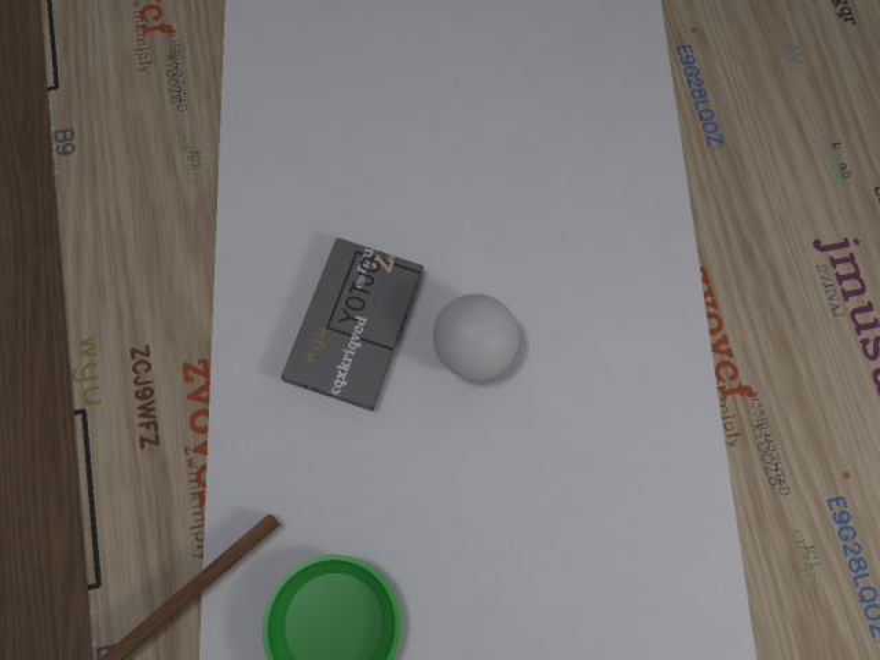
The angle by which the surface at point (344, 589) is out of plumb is 90°.
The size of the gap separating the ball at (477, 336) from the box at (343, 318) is 2.4 cm.
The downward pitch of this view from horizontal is 74°.
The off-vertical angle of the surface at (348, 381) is 90°.
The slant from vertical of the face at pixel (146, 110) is 90°.
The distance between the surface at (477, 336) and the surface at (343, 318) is 9.9 cm.
